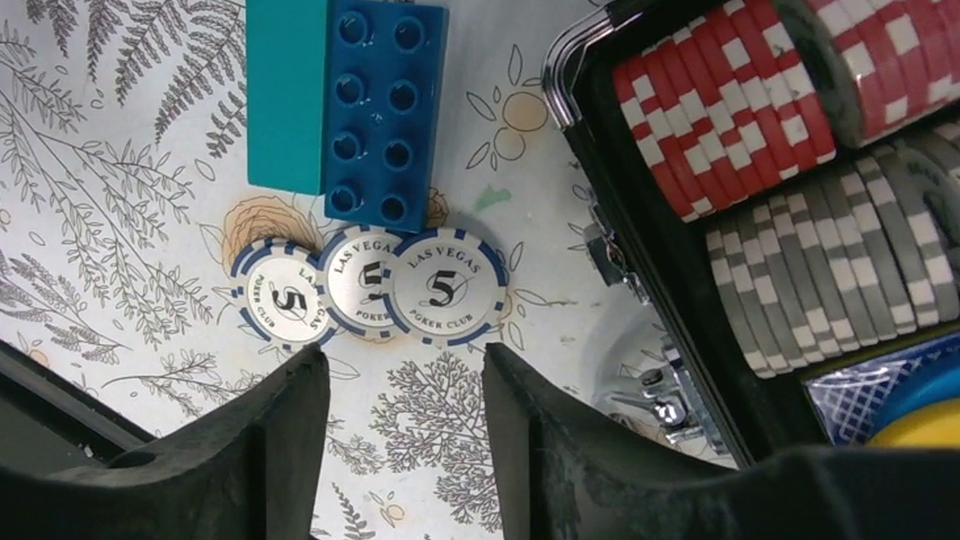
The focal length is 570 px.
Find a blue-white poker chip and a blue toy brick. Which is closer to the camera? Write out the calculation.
Blue-white poker chip: at (447, 276), depth ≈ 18.1 cm
Blue toy brick: at (385, 34), depth ≈ 15.6 cm
Compare the depths: 15.6 < 18.1
Answer: blue toy brick
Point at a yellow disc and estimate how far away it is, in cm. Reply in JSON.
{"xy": [926, 428], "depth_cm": 12.6}
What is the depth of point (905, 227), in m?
0.108
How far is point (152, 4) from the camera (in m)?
0.181
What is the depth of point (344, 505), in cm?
23.7
